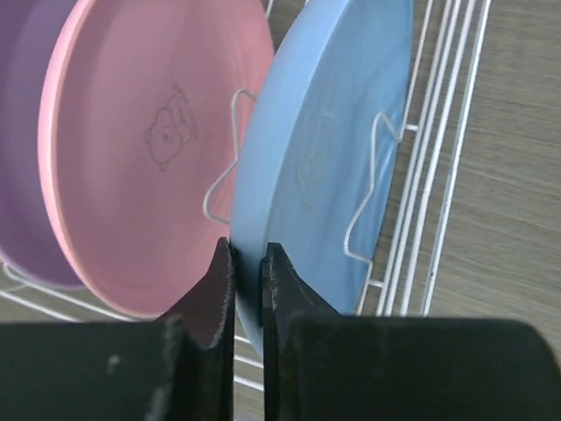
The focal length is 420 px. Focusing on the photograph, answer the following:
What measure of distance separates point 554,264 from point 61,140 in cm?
30.0

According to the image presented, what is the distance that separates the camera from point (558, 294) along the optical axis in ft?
0.919

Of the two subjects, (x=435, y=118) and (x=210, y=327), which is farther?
(x=435, y=118)

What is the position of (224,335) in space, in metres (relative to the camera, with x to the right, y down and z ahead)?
(-0.009, 0.021, 0.069)

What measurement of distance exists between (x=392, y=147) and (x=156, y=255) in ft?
0.549

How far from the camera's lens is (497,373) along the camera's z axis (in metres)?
0.033

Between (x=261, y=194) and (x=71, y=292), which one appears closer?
(x=261, y=194)

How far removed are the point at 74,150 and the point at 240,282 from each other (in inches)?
3.57

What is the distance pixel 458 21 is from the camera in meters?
0.316

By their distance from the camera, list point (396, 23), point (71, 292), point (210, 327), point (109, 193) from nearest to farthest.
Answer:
point (210, 327) < point (109, 193) < point (396, 23) < point (71, 292)

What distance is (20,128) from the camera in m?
0.187

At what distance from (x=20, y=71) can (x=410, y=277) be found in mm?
262

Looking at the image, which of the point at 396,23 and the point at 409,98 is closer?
the point at 396,23

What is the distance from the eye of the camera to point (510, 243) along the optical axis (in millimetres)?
290

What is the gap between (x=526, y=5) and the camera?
30.9 centimetres

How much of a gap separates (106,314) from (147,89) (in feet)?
0.714

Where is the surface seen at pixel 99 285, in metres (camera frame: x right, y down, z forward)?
(-0.081, 0.034, 0.186)

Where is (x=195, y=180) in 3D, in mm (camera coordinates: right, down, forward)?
(-50, -18, 247)

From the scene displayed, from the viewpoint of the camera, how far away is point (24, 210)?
19.4 centimetres

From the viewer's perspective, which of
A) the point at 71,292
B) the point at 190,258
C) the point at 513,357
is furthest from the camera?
the point at 71,292

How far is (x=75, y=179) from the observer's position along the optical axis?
0.167m

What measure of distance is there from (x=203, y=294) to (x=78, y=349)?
0.063 meters

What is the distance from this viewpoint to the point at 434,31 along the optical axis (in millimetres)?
318
